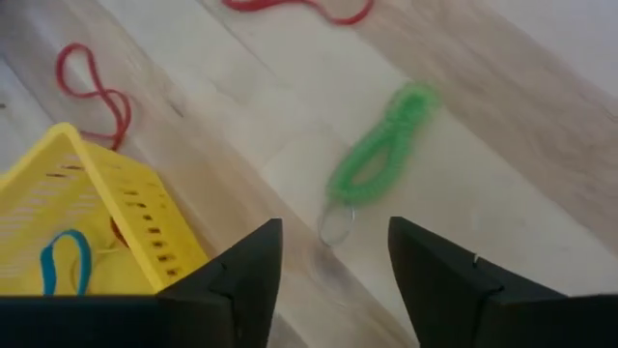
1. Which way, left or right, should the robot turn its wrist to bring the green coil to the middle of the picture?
right
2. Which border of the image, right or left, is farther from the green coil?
left
